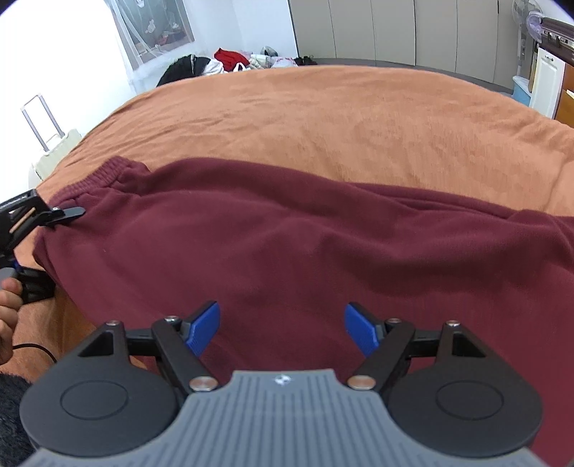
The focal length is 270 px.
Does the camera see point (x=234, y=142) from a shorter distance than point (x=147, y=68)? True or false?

True.

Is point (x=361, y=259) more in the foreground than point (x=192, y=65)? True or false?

True.

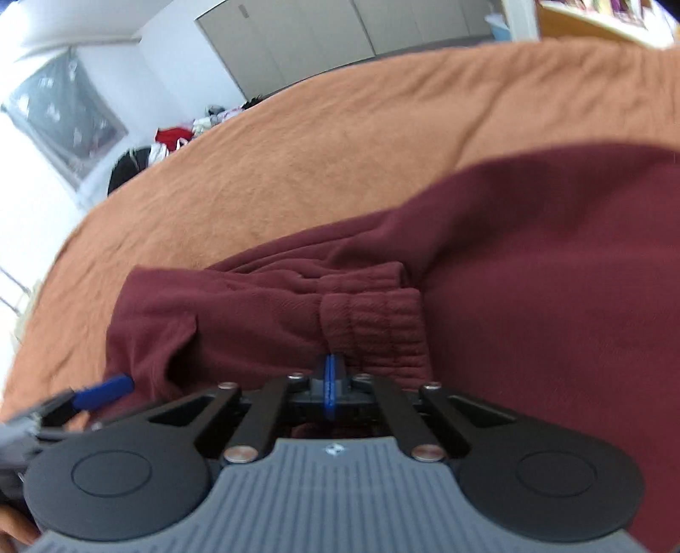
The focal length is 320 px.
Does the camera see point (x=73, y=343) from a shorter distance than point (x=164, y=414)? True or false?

False.

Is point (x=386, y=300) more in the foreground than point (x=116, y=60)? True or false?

True.

